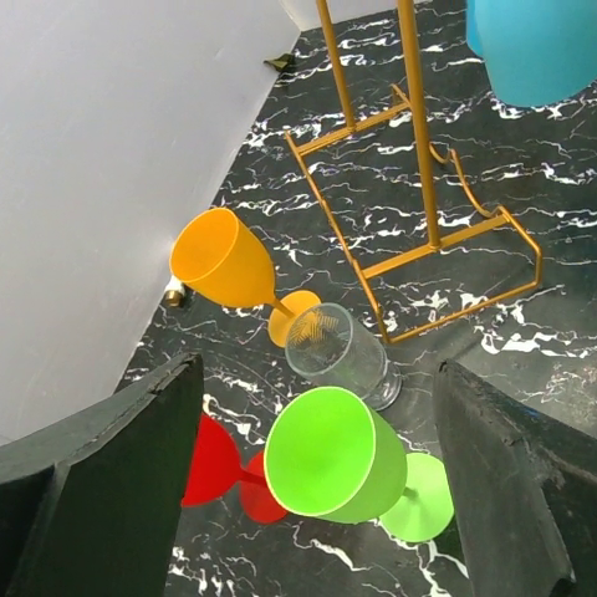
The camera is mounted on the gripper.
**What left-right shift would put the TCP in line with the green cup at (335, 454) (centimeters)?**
right by 1.1 centimeters

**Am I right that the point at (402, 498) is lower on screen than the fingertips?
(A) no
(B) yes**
B

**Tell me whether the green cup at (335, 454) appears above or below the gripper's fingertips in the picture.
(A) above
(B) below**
B

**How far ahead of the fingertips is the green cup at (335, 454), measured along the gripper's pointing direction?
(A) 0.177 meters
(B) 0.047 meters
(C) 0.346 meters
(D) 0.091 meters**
D

